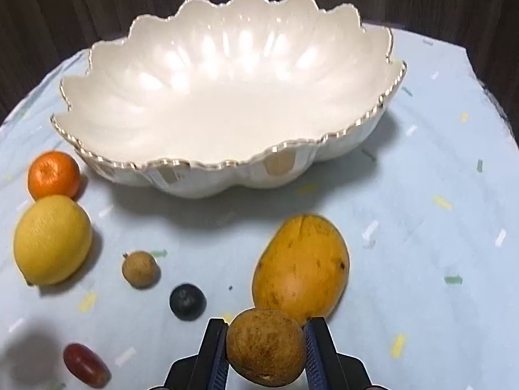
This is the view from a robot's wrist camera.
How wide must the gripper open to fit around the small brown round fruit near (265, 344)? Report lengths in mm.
About 25 millimetres.
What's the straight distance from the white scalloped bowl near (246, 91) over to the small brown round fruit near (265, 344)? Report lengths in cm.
Estimated: 27.8 centimetres.
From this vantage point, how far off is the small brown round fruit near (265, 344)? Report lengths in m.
That's 0.104 metres.
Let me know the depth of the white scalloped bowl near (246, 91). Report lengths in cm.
It's roughly 32.3 centimetres from the lens.
